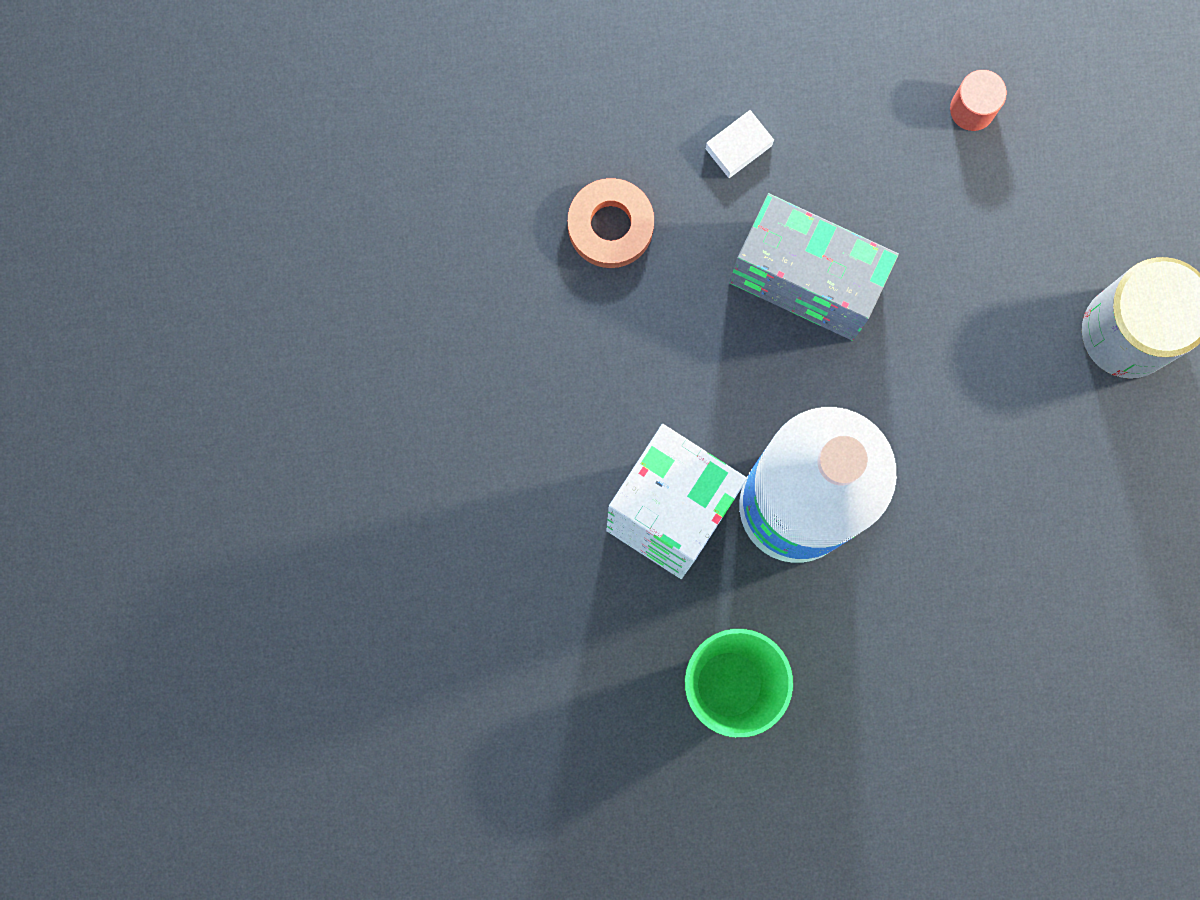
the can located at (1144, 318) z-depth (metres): 1.55
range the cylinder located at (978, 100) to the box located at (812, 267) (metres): 0.20
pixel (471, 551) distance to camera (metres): 1.64
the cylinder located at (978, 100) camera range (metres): 1.64
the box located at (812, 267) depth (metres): 1.57
